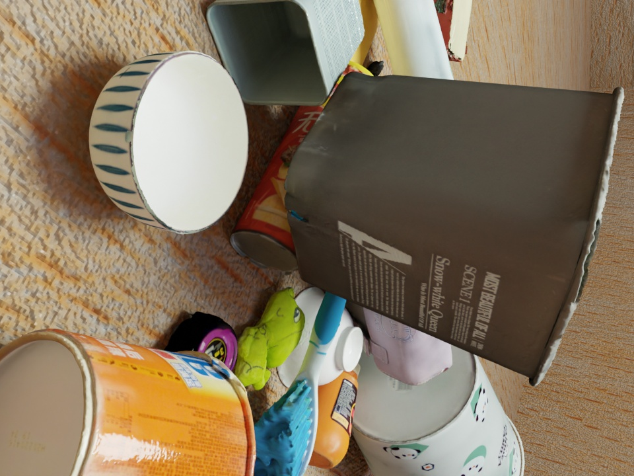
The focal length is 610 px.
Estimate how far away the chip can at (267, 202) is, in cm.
58.0
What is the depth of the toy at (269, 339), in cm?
60.1
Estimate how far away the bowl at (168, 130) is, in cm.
40.3
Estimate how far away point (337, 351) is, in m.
0.650
